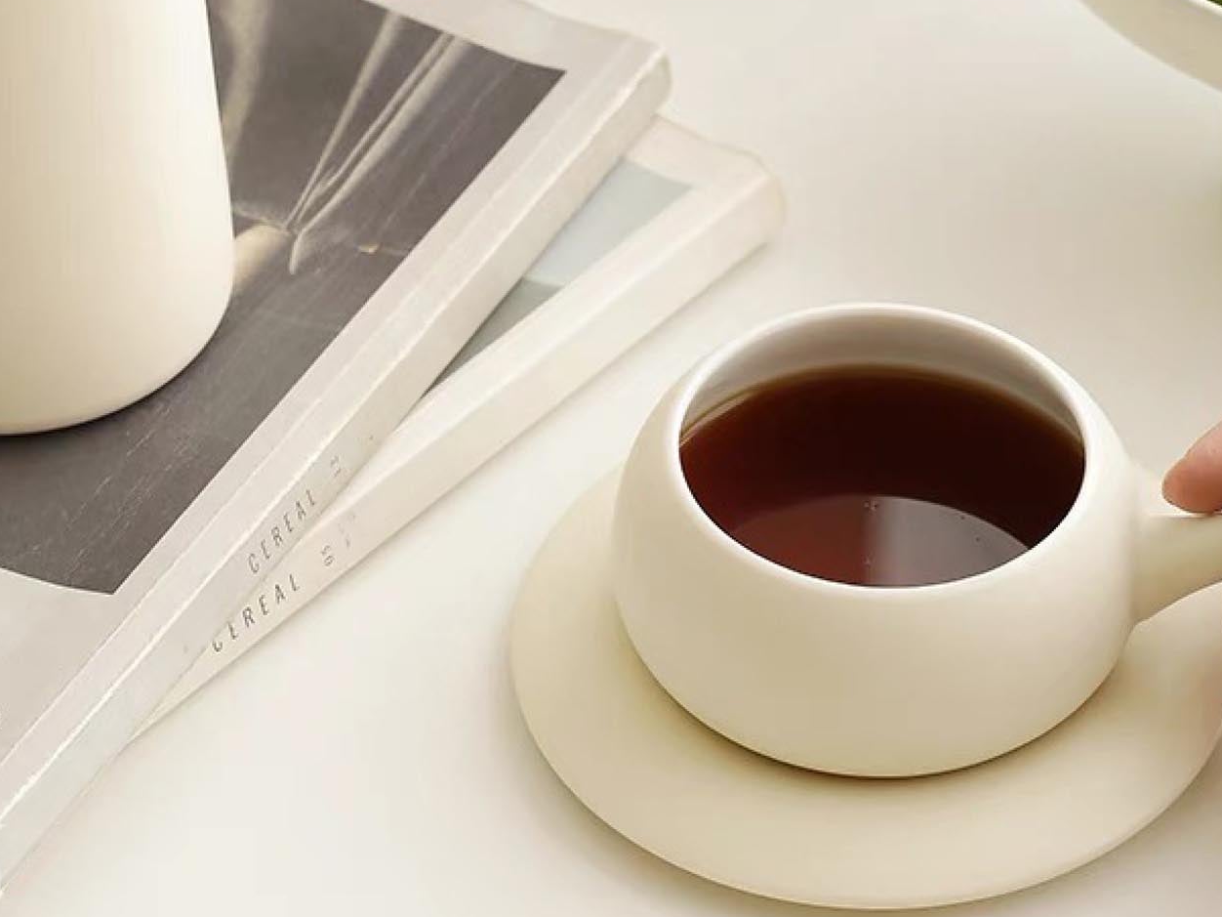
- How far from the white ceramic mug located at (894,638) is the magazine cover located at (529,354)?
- approx. 16.9 centimetres
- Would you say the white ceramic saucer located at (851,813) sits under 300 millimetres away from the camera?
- no
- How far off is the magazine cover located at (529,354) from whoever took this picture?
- approx. 92.2 centimetres
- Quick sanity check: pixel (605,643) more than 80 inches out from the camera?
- no
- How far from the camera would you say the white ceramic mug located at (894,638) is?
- approx. 78.8 centimetres
